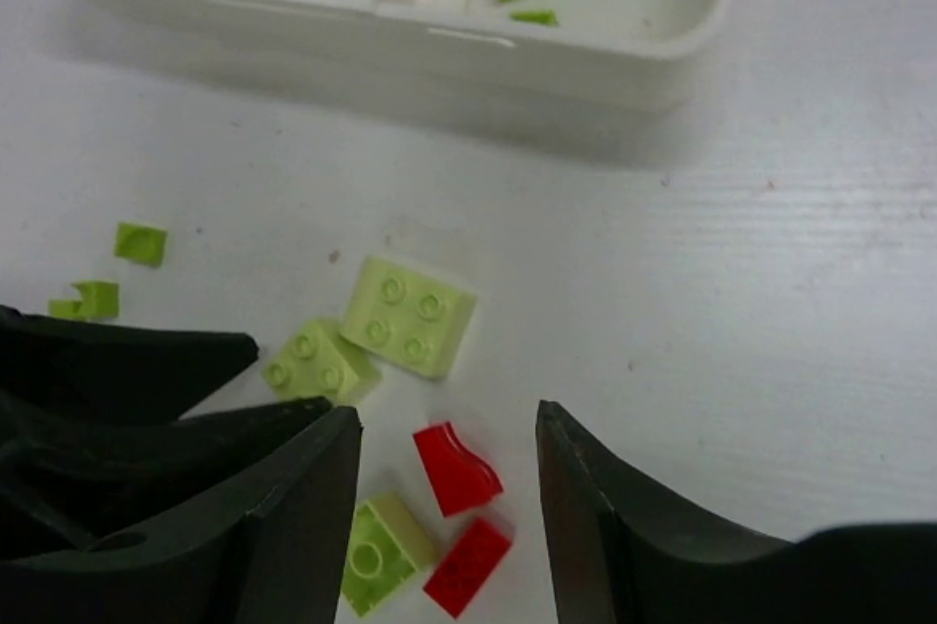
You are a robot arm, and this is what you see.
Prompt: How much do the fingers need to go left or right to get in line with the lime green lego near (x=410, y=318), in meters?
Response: 0.015 meters left.

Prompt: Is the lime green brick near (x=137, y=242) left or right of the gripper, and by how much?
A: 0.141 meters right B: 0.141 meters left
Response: B

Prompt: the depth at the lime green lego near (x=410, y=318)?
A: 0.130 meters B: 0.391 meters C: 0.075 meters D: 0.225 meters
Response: D

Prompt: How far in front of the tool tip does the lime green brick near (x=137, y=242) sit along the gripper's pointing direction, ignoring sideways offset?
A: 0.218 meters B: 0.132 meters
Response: B

